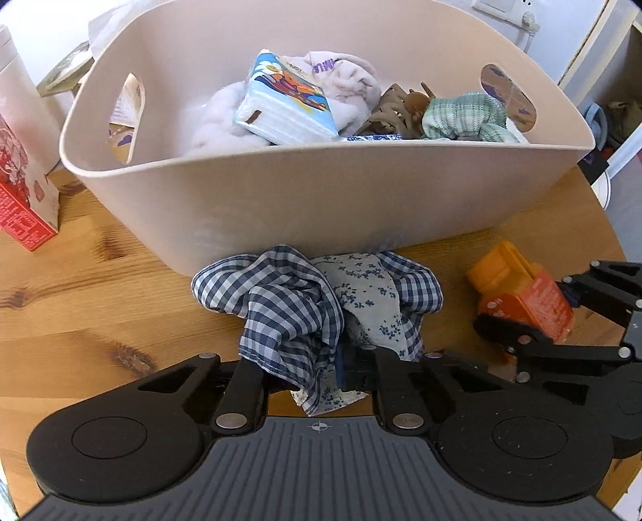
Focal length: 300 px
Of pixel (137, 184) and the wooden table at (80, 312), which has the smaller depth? pixel (137, 184)
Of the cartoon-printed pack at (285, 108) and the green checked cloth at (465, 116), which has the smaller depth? the cartoon-printed pack
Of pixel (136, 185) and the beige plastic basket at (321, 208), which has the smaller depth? pixel (136, 185)
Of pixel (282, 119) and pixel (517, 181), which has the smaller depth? pixel (282, 119)
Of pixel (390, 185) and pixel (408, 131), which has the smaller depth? pixel (390, 185)
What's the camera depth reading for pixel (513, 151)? ~11.1 cm
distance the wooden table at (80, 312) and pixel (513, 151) ~28.3 cm
